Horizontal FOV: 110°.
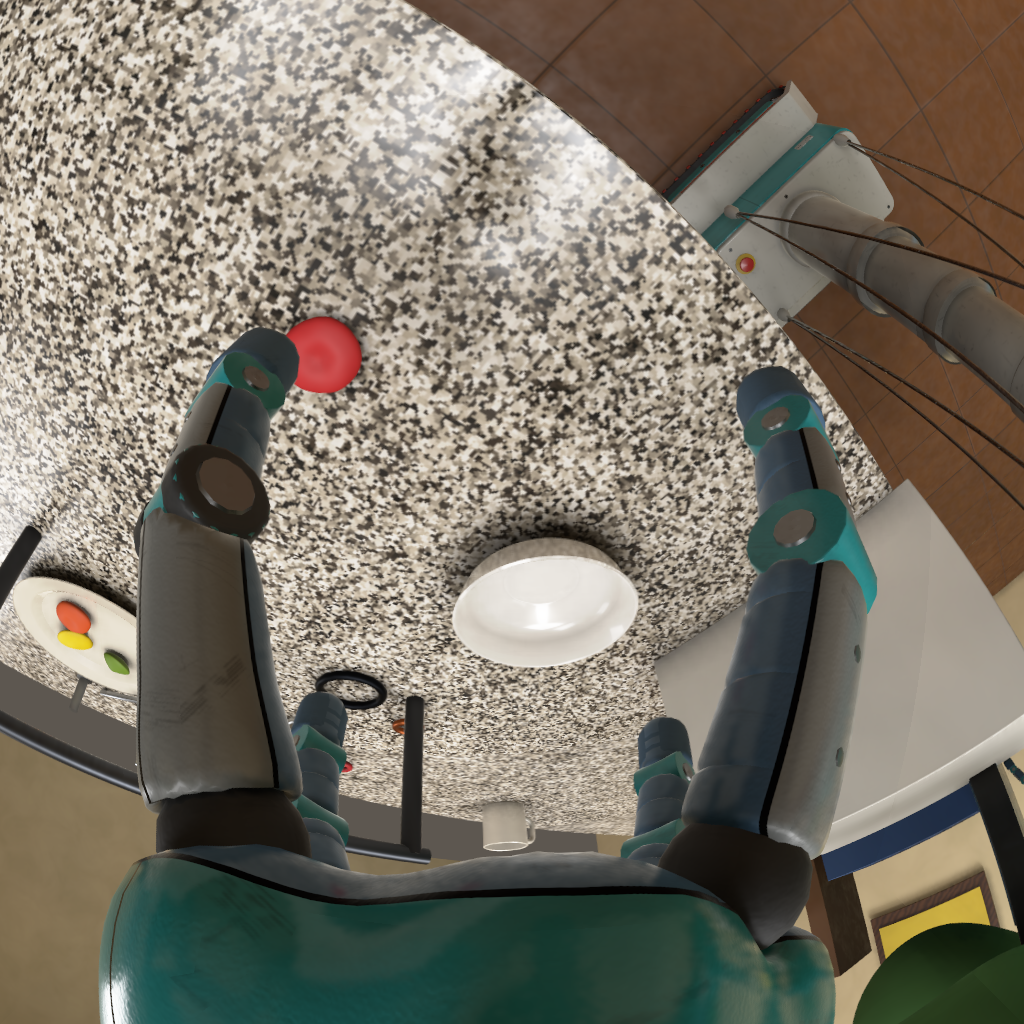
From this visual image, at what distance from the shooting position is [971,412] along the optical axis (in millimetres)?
1516

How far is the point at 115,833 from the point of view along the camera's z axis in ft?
11.29

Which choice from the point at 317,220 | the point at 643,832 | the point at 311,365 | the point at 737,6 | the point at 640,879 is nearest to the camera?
the point at 640,879

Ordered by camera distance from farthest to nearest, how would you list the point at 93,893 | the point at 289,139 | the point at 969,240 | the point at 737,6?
the point at 93,893, the point at 969,240, the point at 737,6, the point at 289,139

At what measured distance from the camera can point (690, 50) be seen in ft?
2.68

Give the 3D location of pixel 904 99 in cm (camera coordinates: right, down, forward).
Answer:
(102.4, -107.7, 81.8)

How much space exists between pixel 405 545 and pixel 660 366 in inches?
9.94

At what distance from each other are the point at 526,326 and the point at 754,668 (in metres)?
0.30

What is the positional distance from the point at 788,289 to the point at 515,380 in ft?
3.20

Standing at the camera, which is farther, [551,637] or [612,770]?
[612,770]

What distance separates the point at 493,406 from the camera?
0.36 meters

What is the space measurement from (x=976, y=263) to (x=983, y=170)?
318 mm

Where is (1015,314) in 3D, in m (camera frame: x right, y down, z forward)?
(0.655, -0.257, 0.438)

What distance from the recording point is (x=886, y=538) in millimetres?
428

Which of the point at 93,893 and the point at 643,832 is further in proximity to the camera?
the point at 93,893

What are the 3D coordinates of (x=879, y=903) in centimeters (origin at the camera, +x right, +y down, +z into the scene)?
(235.6, 251.0, 217.7)

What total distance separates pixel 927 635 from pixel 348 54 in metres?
0.59

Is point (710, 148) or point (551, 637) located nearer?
point (551, 637)

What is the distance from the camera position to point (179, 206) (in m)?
0.24

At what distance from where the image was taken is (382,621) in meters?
0.52

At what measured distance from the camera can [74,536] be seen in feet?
1.36

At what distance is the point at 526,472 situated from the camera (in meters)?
0.40

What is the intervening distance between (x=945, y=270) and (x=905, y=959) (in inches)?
49.83
